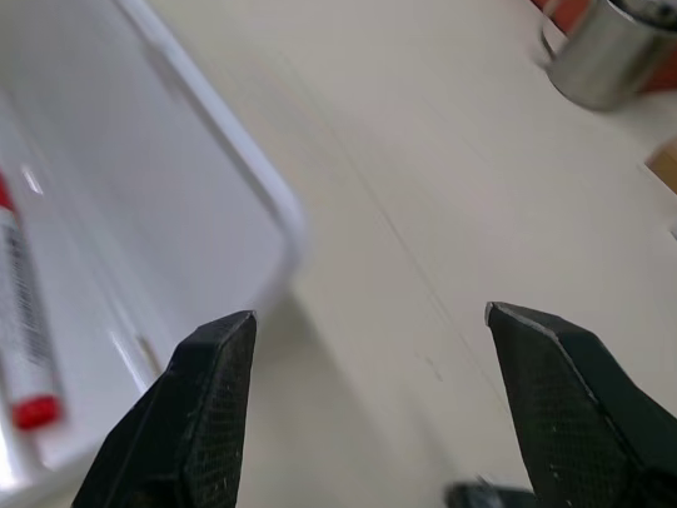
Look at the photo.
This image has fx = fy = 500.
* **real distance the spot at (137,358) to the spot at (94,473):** 13.8cm.
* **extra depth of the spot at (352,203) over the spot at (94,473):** 20.6cm.
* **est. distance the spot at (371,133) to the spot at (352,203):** 5.9cm.
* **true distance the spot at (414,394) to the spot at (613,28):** 29.4cm.
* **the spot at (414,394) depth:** 21.2cm.
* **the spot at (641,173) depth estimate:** 35.6cm.
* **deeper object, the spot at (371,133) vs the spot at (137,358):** The spot at (371,133).
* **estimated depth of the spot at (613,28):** 33.8cm.
